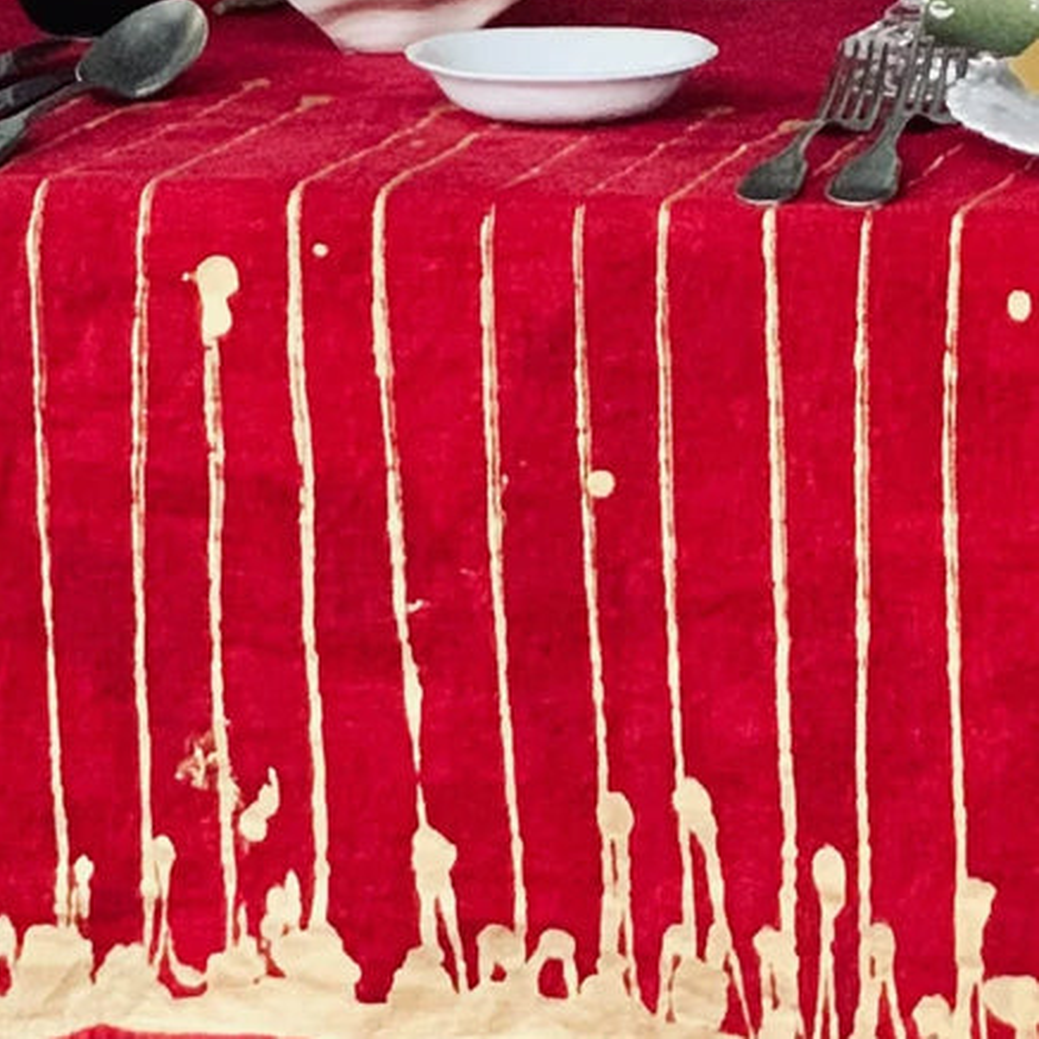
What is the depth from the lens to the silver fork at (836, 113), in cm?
249.1
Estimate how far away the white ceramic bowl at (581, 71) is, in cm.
251.3
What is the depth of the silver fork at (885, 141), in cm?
246.4
